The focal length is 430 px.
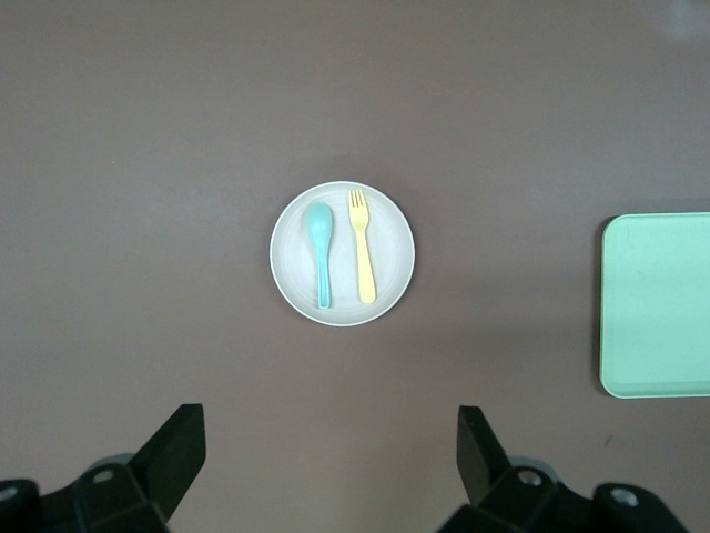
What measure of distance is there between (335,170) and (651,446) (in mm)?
614

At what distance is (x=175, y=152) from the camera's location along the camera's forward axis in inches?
23.37

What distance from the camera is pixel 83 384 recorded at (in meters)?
0.616

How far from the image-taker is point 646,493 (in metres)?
0.096

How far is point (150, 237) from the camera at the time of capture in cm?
60.2

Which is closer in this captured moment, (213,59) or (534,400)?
(213,59)

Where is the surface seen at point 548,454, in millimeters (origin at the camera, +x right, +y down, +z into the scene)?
(280, 270, 629)

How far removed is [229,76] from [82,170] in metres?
0.243

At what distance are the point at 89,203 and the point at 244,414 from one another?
0.370m

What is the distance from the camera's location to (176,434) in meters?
0.129

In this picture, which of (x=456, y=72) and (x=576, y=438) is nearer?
(x=456, y=72)

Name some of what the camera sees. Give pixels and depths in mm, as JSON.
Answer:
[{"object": "spoon", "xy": [321, 243], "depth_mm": 593}, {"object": "fork", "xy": [362, 250], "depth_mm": 598}, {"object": "plate", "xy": [393, 254], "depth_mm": 603}]

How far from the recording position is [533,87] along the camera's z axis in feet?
1.942

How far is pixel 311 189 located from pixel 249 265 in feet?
0.455

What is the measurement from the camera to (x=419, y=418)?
2.044 feet

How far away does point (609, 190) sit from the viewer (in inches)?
23.74

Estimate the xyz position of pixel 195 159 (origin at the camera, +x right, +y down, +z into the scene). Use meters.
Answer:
(-0.226, -0.155, 0.595)
